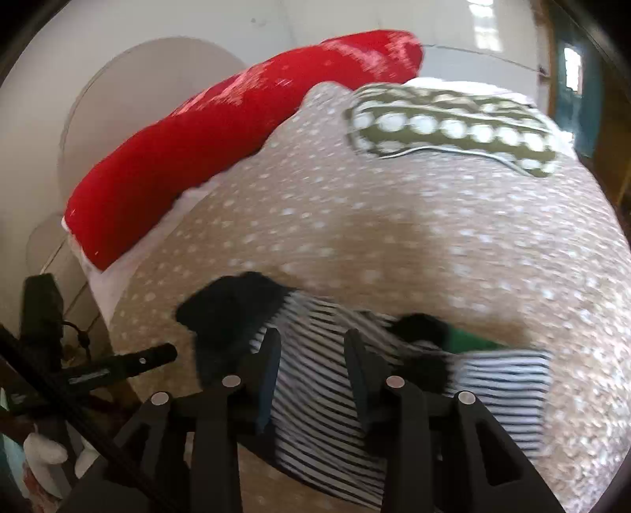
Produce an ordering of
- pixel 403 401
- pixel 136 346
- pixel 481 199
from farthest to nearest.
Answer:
pixel 481 199
pixel 136 346
pixel 403 401

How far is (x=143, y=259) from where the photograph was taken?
1.101ft

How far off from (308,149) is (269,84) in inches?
7.89

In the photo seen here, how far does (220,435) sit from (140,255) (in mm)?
413

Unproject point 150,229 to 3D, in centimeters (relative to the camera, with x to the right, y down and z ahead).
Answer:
(-33.0, -8.6, 41.2)

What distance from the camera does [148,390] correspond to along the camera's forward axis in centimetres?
20.2

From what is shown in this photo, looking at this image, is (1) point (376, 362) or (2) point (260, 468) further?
(2) point (260, 468)

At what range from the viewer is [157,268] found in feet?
1.015

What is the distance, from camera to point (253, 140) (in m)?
0.467

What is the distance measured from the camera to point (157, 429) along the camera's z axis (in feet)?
0.164

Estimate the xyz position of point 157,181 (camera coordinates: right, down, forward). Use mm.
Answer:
(-295, -173, 375)

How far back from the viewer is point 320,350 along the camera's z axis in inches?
6.62

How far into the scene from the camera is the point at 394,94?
30.8 cm

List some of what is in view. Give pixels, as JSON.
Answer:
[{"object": "striped pants", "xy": [316, 395]}]

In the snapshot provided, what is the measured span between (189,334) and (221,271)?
87 millimetres

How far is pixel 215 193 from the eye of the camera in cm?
39.2

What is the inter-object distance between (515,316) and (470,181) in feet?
0.721

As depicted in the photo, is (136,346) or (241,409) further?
(136,346)
